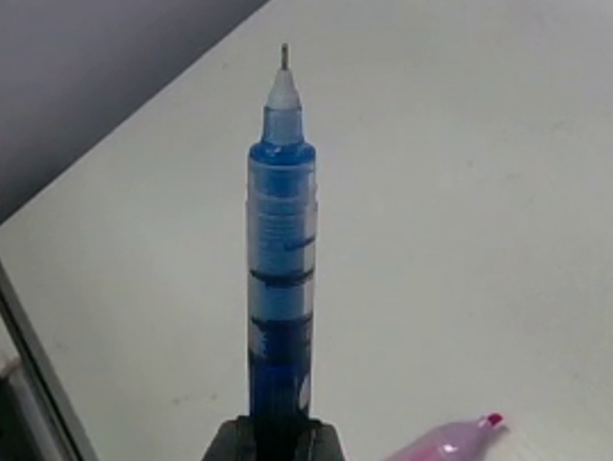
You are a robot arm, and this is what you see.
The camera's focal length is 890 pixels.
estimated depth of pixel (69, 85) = 69.9 centimetres
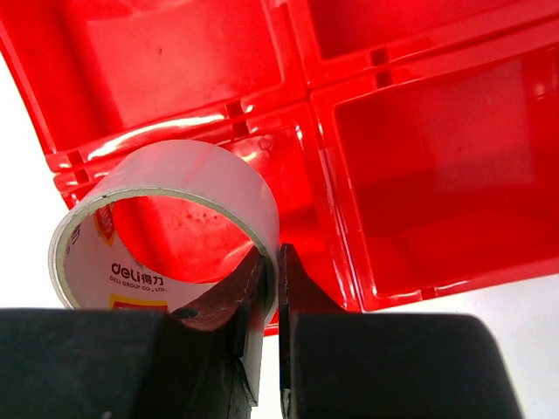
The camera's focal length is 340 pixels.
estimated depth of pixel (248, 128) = 16.6 centimetres
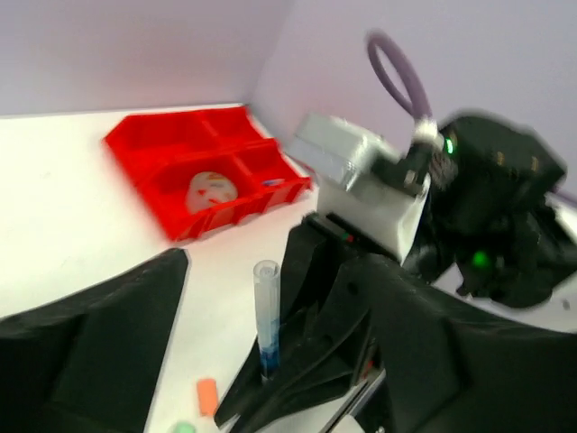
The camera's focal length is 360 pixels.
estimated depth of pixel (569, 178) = 58.1 centimetres
